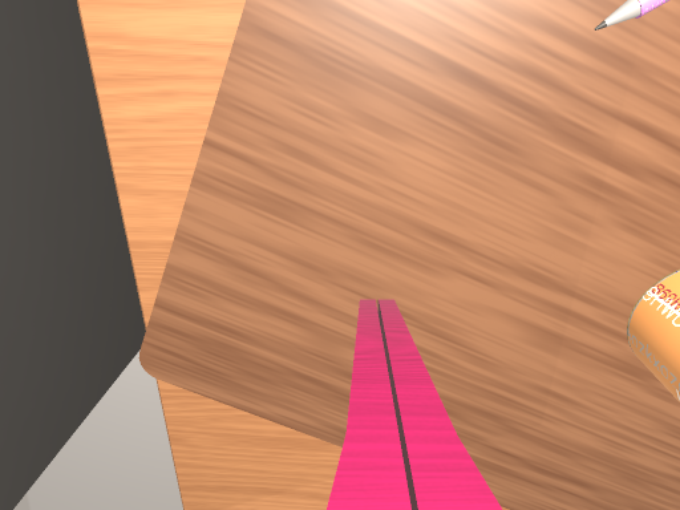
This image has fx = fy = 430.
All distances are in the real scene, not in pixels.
From the point at 183,440 to the point at 608,35 it is 321mm.
Between the point at 73,442 and the point at 150,152, the object deeper in the scene is the point at 73,442.
Between the point at 183,440 and the point at 545,347, the greater distance from the camera belongs to the point at 183,440.
The camera's distance to the point at 538,324 comes out to 233mm.
From where the picture was taken, the point at 608,35 is about 177mm away.
The camera sees the point at 508,173 at a depth of 201mm.
